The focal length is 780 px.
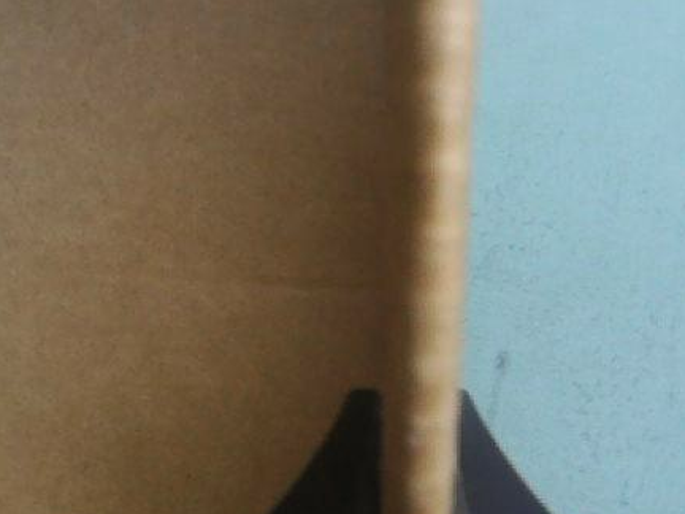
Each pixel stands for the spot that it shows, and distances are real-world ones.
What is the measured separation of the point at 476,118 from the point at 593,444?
0.177 metres

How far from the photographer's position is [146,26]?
13.9cm

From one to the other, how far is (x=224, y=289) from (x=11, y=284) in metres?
0.040

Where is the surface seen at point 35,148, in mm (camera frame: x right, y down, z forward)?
(-55, -20, 146)

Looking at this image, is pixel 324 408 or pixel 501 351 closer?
pixel 324 408

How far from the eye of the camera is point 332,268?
0.479 feet

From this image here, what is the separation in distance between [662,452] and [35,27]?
34.4 centimetres

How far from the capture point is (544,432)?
37.8 centimetres

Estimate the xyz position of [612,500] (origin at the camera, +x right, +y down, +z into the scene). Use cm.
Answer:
(13.0, 11.7, 37.2)

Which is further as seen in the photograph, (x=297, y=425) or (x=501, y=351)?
(x=501, y=351)

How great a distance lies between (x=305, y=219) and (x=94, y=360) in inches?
1.95

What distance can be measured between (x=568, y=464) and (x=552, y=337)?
0.061 metres

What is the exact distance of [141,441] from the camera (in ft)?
0.516

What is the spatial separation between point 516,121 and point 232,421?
0.993ft

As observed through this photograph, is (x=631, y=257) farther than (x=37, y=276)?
Yes

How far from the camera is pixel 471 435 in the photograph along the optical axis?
102 millimetres

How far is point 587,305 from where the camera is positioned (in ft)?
1.289

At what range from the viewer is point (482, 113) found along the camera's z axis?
0.414m

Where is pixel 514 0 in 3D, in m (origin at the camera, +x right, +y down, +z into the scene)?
(0.096, -0.143, 0.430)

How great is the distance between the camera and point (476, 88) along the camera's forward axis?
0.417m

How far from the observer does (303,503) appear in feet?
0.284
